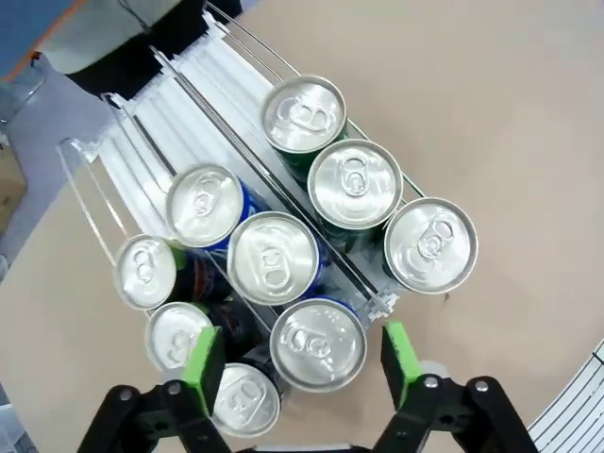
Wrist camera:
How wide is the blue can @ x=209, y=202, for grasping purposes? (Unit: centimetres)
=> 5.2 cm.
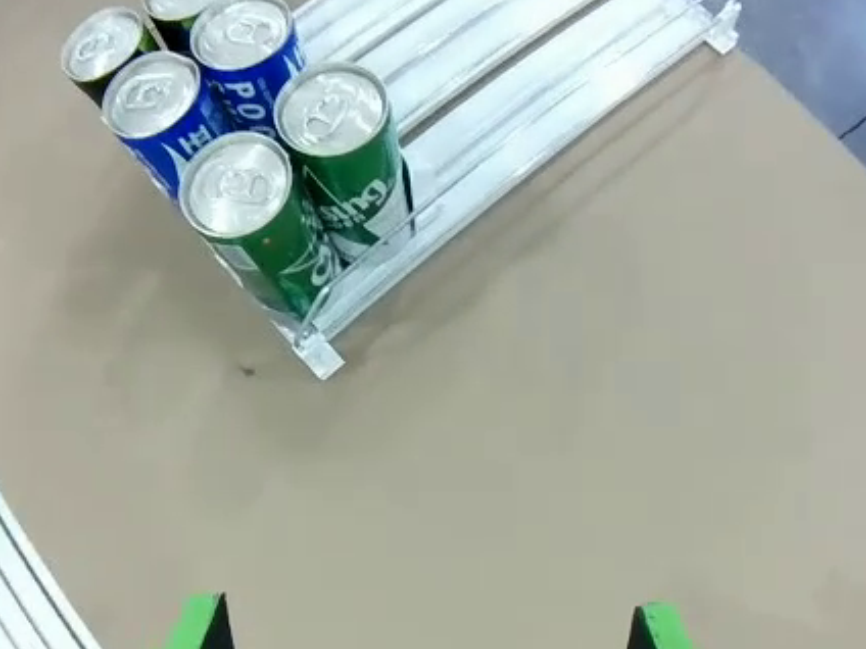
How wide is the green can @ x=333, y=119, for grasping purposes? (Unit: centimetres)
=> 4.5 cm.
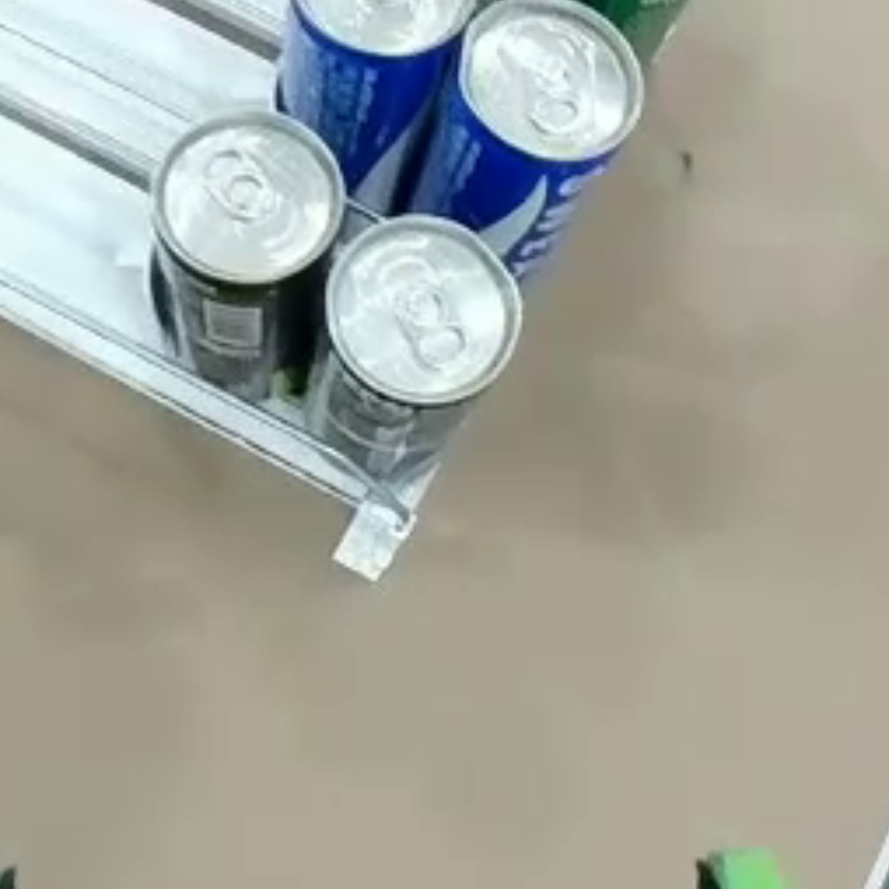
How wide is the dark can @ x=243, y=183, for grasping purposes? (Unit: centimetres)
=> 4.5 cm.
